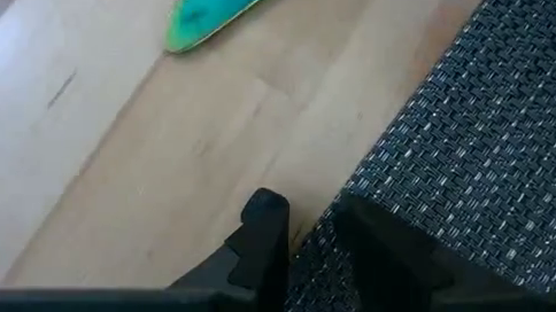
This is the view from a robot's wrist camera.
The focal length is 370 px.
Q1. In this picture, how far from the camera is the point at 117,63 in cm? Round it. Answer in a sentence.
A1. The point at 117,63 is at a depth of 11cm.

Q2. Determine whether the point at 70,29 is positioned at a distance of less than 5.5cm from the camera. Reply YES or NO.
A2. NO

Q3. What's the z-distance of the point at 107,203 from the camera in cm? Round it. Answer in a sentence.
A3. The depth of the point at 107,203 is 10cm.

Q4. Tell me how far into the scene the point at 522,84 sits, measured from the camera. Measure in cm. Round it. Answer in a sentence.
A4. The camera is separated from the point at 522,84 by 11cm.

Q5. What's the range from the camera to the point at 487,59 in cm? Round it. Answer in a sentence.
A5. From the lens, the point at 487,59 is about 11cm away.

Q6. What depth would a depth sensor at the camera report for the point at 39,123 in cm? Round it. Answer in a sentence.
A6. Looking through the camera, the point at 39,123 is about 11cm away.

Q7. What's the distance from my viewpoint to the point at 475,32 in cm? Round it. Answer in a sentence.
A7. The point at 475,32 lies at roughly 11cm from the camera.

